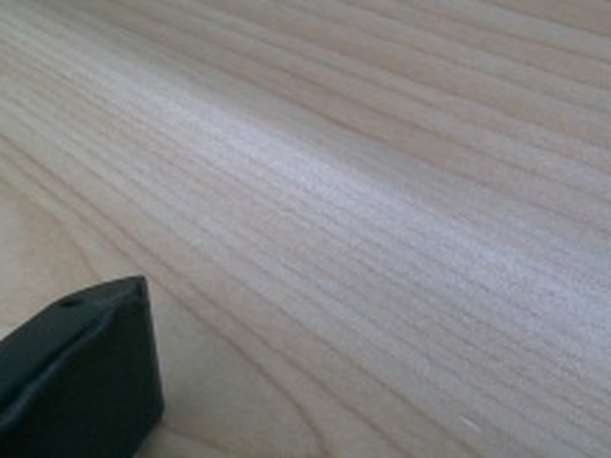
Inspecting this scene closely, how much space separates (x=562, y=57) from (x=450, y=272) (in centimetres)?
5.9

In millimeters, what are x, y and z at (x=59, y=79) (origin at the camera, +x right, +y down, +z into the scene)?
(-52, -32, 141)

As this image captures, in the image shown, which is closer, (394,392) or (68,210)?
(394,392)

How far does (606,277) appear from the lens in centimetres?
10.4

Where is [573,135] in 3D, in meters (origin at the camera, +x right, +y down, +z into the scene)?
(0.055, -0.019, 0.119)

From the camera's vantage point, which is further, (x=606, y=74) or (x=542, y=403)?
(x=606, y=74)

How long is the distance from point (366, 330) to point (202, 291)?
0.100ft

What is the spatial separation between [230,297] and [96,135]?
0.157 feet

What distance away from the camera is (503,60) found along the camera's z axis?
0.130m

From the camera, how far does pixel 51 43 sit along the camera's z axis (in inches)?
5.78

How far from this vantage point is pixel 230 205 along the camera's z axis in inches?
4.74

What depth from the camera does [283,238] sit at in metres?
0.116

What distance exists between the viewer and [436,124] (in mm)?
124

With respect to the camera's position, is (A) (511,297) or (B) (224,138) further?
(B) (224,138)

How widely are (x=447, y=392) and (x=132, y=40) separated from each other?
4.09 inches

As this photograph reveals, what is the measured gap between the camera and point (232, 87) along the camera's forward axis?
13.4 centimetres

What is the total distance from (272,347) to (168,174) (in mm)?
42

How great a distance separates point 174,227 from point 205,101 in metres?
0.030

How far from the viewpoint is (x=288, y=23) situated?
0.142 metres

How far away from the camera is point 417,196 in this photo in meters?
0.116

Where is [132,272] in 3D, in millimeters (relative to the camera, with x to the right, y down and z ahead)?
(-31, 8, 116)
